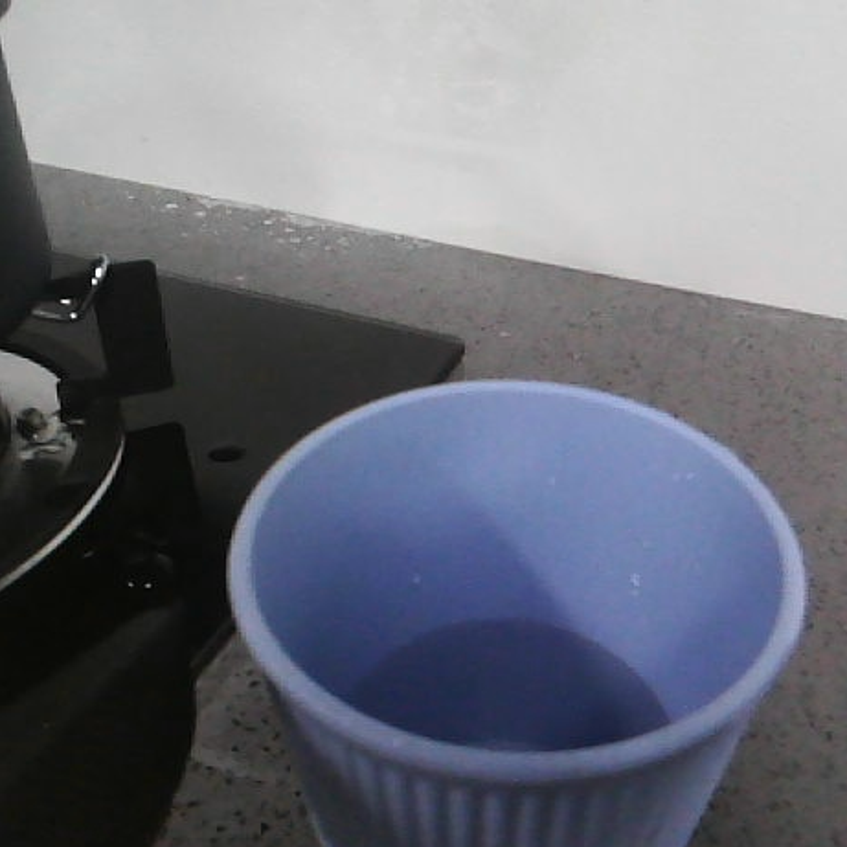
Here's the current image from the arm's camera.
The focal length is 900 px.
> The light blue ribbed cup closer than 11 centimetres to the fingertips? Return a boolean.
True
